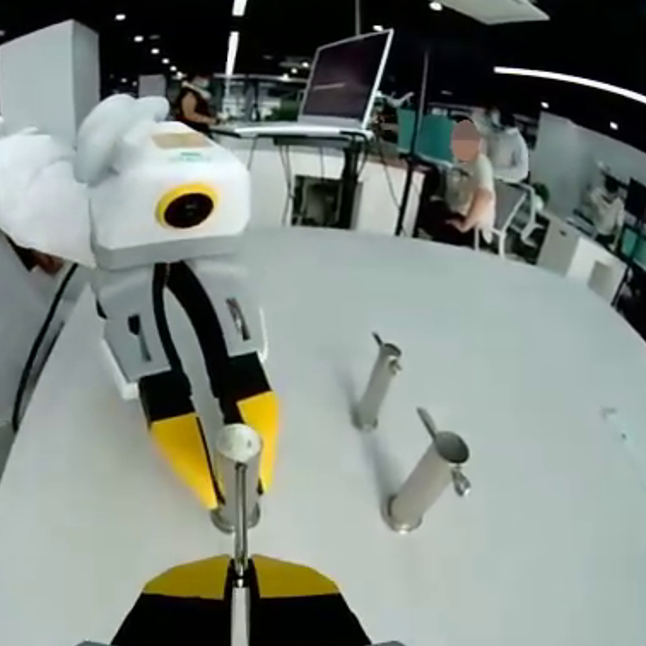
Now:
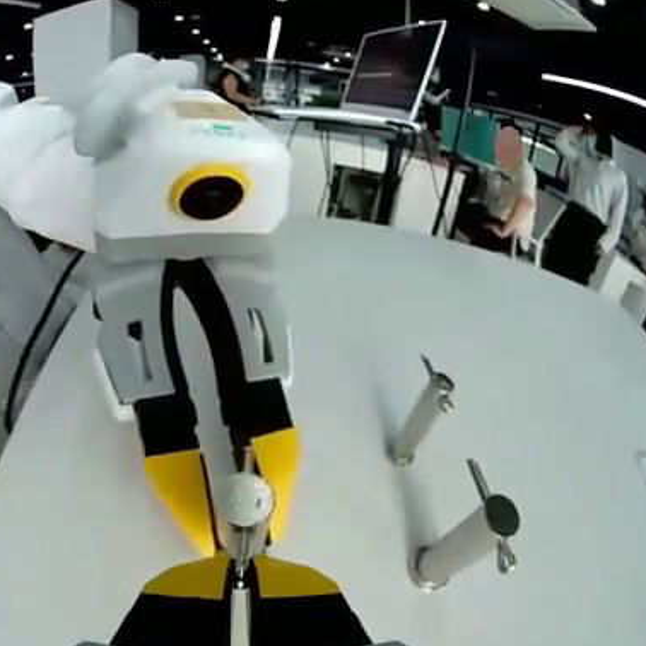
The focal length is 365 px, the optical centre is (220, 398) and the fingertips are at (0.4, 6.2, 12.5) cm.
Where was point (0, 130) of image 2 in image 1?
out of view
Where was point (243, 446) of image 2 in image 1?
[231, 408]
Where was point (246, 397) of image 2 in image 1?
[230, 368]
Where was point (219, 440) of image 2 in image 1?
[211, 407]
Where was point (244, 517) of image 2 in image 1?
[238, 454]
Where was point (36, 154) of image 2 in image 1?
[33, 179]
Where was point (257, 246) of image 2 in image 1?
[228, 246]
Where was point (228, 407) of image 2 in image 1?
[215, 382]
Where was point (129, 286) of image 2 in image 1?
[126, 287]
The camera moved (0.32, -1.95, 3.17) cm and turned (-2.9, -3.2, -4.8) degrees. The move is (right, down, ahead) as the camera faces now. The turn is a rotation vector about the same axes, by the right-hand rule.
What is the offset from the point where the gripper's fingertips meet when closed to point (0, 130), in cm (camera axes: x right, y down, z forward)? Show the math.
Same point in image 1: out of view, so can't triangulate
Estimated depth ≈ 14.9 cm
Right of the camera ≈ -13.7 cm
Down from the camera ≈ -16.7 cm
From the fingertips = (right, down, depth) - fingertips = (-13.7, -16.7, 14.9) - (0.4, 6.2, 12.5) = (-14.1, -22.9, 2.4) cm
Would closing now pinch that exact spot? no
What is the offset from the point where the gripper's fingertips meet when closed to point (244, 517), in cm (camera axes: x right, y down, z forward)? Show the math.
Same point in image 1: (238, 454)
Lens distortion: small
With the camera's turn undone = (238, 454) rotated by (2.9, 3.2, 4.8) degrees = (254, 438)
Parallax in y = 438 - 517 = -79 px
Pixels from centre = 438 - 398 = 40 px
Depth = (focal length · move down - pixels from centre · move ahead) / parallax = (365 · (-1.95) - 40 · 3.17) / (-79) = (-711.75 - 126.8) / (-79) = -838.55 / (-79) = 10.6 cm
Right of the camera = (x - centre x) · depth / focal length = (244 - 220) · 10.6 / 365 = 0.7 cm
Down from the camera = (y - centre y) · depth / focal length = (517 - 398) · 10.6 / 365 = 3.5 cm
From the fingertips = (right, down, depth) - fingertips = (0.7, 3.5, 10.6) - (0.4, 6.2, 12.5) = (0.3, -2.7, -1.9) cm
Would closing now pinch that exact spot? no
